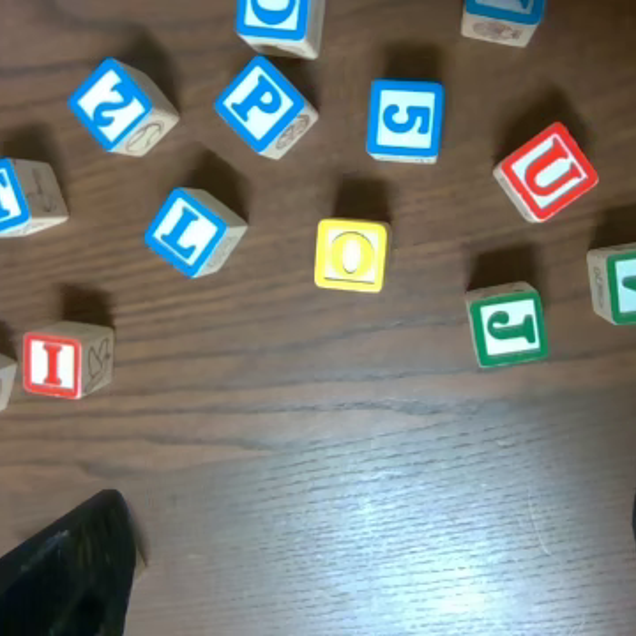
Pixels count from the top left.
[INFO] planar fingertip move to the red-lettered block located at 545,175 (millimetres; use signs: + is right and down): +73, -25
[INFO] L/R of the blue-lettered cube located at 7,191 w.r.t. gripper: left
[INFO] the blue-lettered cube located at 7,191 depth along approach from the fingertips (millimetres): 190
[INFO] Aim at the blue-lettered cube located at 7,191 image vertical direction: up
